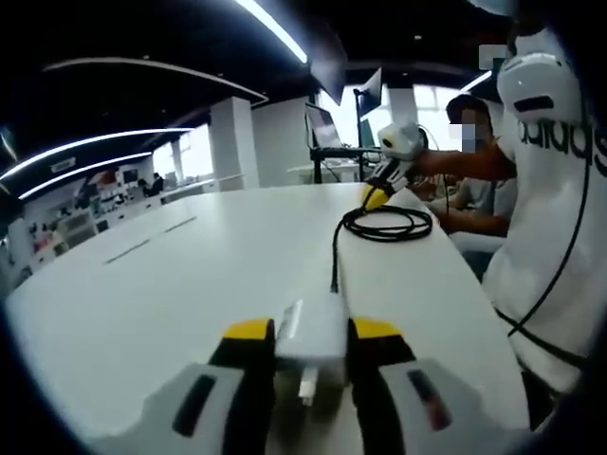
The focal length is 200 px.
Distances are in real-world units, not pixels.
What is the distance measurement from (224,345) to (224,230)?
0.329 m

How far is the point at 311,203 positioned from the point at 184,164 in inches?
245.67

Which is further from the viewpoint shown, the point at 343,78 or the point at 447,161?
the point at 343,78

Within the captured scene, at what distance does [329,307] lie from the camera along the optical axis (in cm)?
10.1

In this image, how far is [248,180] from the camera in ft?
15.119

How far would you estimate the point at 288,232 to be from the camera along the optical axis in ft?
1.070

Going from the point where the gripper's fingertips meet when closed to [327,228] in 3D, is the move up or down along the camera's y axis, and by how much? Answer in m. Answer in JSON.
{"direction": "up", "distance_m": 0.047}

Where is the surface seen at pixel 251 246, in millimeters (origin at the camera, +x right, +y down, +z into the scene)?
(-81, 29, 283)

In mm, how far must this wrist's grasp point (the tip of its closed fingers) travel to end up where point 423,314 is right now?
94

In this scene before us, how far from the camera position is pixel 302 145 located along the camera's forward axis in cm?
474.7

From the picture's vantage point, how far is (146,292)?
17.4cm

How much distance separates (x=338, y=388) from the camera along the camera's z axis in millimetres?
69

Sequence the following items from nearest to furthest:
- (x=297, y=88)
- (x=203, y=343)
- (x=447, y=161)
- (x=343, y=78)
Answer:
1. (x=203, y=343)
2. (x=447, y=161)
3. (x=343, y=78)
4. (x=297, y=88)

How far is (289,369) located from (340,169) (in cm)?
192.6

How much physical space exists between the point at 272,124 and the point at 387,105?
302.7 cm

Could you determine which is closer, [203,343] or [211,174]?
[203,343]

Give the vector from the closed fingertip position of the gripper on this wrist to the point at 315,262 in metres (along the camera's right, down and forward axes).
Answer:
(0.012, -0.010, 0.102)

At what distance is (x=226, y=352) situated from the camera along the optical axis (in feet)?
0.218

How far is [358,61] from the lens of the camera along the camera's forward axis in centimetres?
283.9

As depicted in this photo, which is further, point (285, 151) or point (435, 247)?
point (285, 151)

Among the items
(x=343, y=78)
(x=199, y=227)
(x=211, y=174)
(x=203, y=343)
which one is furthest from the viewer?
(x=211, y=174)

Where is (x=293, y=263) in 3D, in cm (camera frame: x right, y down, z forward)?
(-1.6, 4.2, 22.6)

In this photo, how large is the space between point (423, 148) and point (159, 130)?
6.150m

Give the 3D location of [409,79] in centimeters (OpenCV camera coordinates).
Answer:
(242.0, -351.6, 329.1)

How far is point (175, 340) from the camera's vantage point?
11.5cm

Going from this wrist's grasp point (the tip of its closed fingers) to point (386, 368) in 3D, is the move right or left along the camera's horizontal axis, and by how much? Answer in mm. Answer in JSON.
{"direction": "right", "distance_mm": 31}

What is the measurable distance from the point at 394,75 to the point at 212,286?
5.122 meters
